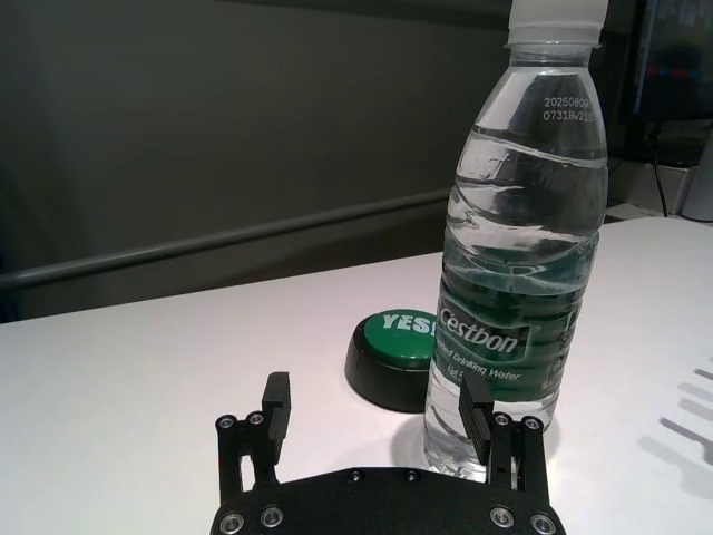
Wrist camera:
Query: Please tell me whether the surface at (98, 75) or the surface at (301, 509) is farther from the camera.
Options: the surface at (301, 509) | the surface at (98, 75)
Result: the surface at (98, 75)
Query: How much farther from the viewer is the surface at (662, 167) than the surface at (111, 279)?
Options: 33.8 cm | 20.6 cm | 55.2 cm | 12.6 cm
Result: 33.8 cm
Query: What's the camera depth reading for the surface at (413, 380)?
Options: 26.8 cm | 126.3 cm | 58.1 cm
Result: 26.8 cm
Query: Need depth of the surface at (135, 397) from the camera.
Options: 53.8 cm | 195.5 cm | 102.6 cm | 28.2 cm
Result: 28.2 cm
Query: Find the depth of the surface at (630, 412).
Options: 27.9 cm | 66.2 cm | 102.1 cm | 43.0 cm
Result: 27.9 cm
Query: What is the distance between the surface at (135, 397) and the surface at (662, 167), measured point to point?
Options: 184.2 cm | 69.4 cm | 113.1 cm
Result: 113.1 cm
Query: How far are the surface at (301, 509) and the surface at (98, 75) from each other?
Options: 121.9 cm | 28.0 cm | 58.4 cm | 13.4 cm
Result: 58.4 cm
